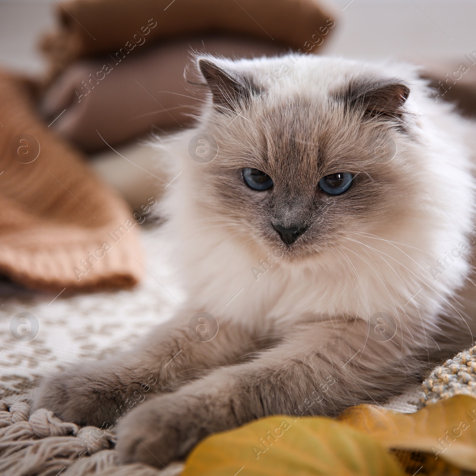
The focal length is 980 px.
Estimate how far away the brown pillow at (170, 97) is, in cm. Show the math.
Edge pixels: (45, 119), (286, 51)
Real size ~ 18.2 cm
Size in the image = sqrt((286 - 45)**2 + (119 - 51)**2) = 250 px
Depth = focal length * real size / size in the image = 980 * 18.2 / 250 = 71.3 cm
